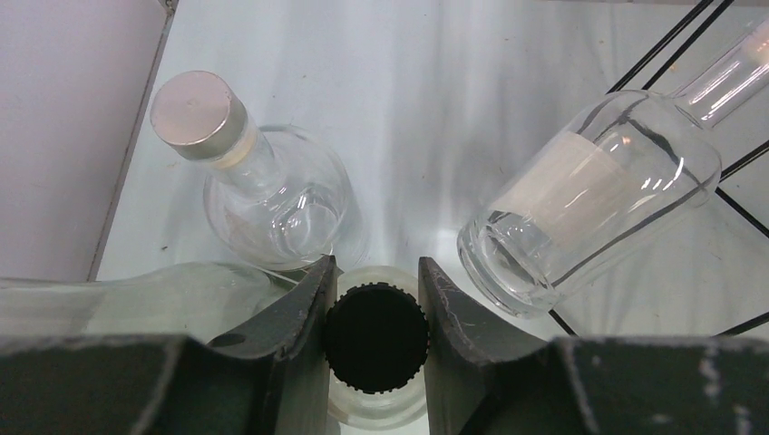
how far do I still have to push forward to be even with the silver cap at <199, 115>
In centimetres, please.
4.3 centimetres.
how much to nudge the hand left or right for the silver cap at <199, 115>
In centimetres, please.
Left 6.9 centimetres.
Tell me how far the end effector's fingertips are from the black cap at <377, 331>. In centimetres, please.
4.6 centimetres.
